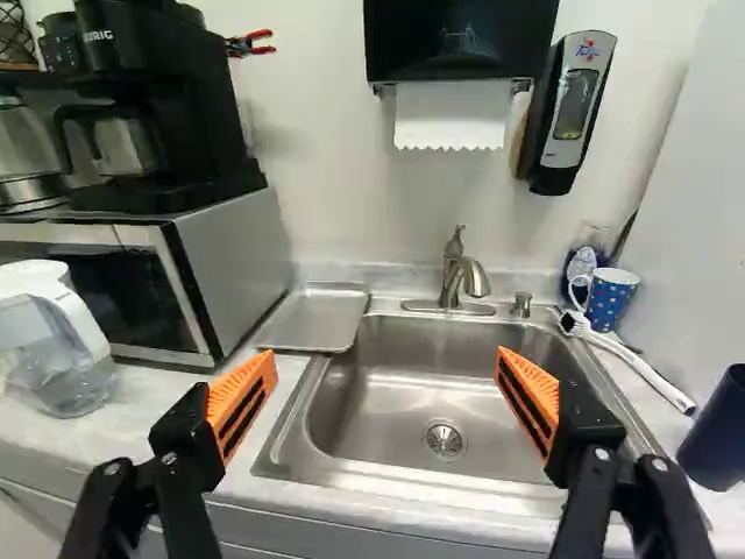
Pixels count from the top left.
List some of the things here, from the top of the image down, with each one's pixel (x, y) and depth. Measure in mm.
black paper towel dispenser: [406, 40]; 428 mm
red clamp: [242, 47]; 546 mm
black coffee maker: [158, 118]; 493 mm
metal faucet: [459, 270]; 660 mm
stainless steel microwave: [186, 289]; 472 mm
blue polka dot mug: [612, 290]; 613 mm
metal faucet: [520, 309]; 737 mm
metal tray: [316, 317]; 743 mm
white dish brush: [572, 323]; 646 mm
stainless steel sink: [414, 409]; 736 mm

